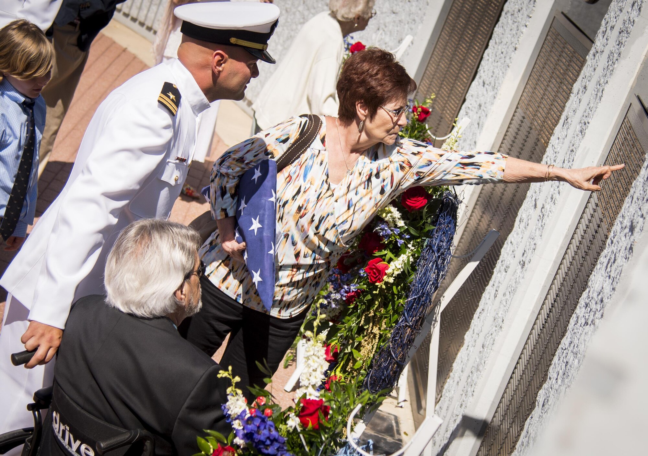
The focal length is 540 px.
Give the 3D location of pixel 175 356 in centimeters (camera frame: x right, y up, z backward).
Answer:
(-46, -40, -167)

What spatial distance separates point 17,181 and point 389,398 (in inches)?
111

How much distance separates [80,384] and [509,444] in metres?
1.84

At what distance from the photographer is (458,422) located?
2889 millimetres

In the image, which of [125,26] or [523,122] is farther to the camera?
[125,26]

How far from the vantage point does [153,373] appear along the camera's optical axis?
163 centimetres

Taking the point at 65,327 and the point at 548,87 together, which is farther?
the point at 548,87

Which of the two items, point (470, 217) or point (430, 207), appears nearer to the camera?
point (430, 207)

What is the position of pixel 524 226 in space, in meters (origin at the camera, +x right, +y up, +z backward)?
(1.04, 0.01, -2.79)

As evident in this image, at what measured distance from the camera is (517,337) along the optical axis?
262cm

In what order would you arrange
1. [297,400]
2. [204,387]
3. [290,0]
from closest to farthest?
[204,387] → [297,400] → [290,0]

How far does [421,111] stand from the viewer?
3846mm

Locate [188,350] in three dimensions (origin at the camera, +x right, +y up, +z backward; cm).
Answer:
(-43, -39, -171)

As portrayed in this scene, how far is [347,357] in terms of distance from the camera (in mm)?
2732

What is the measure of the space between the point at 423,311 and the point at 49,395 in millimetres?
1528

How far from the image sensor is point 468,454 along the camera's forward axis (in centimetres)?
287

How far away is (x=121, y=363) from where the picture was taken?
1651 millimetres

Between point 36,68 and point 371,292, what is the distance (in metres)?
2.20

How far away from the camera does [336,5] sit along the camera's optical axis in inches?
153

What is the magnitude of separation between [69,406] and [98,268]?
25.9 inches

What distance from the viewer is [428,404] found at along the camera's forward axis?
95.9 inches

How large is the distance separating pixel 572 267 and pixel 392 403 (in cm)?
206

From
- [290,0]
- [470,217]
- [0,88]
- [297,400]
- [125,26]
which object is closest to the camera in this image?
[297,400]
